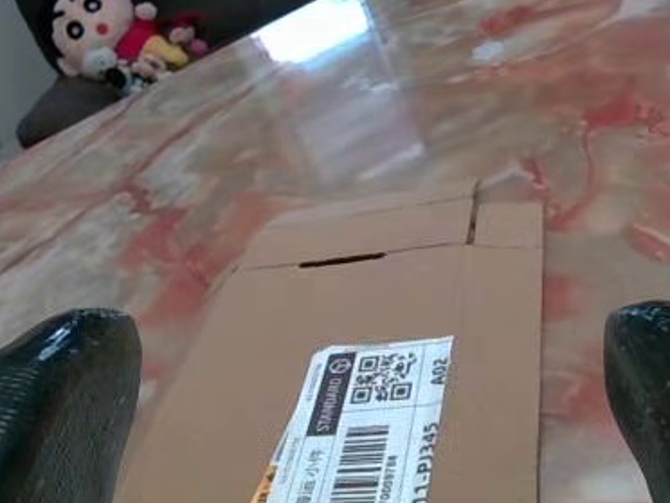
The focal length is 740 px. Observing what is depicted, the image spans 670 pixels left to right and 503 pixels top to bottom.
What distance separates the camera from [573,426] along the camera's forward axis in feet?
0.69

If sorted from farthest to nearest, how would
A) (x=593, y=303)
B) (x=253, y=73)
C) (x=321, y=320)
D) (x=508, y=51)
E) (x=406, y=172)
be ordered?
(x=253, y=73) > (x=508, y=51) > (x=406, y=172) > (x=321, y=320) > (x=593, y=303)

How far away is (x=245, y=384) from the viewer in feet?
0.88

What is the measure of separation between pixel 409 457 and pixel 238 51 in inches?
24.45

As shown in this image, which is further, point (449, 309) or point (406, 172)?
point (406, 172)

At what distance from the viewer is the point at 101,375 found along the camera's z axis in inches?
3.39

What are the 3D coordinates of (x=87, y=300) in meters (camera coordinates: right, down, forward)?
(-0.143, 0.028, 0.417)

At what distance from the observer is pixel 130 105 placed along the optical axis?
2.508ft

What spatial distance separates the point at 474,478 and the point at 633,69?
25.8 centimetres

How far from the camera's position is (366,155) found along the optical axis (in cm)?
41.9

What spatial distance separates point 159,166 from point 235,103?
0.312 feet

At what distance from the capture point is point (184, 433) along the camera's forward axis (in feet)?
0.85

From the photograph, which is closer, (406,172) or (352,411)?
(352,411)

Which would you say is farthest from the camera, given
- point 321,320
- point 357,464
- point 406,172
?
point 406,172

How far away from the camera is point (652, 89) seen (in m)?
0.35

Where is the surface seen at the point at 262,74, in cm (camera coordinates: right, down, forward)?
(-6.5, -15.5, 64.7)

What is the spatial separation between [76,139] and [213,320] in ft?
1.63

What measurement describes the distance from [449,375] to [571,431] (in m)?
0.04

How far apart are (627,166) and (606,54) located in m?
0.12

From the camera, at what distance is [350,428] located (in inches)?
9.08

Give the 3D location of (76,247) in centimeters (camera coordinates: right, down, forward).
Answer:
(-17.6, -0.2, 49.2)

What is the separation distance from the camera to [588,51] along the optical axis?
414mm

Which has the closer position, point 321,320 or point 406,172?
point 321,320
